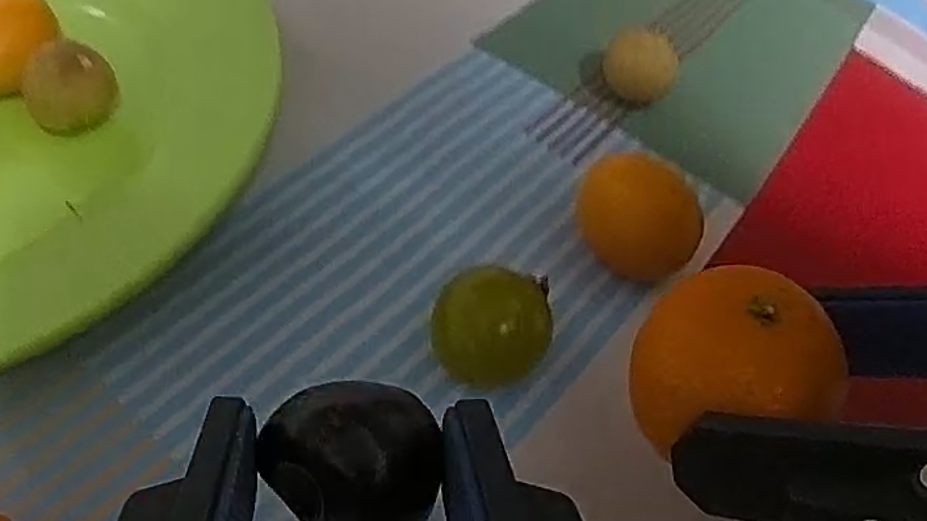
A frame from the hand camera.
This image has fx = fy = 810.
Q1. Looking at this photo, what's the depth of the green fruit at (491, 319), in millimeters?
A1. 173mm.

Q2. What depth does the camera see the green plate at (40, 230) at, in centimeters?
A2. 20.9cm.

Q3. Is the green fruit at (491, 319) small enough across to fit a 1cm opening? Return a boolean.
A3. False

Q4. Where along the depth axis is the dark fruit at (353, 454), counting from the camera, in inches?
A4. 4.4in.

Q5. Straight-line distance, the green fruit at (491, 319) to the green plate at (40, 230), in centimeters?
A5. 12.2cm.

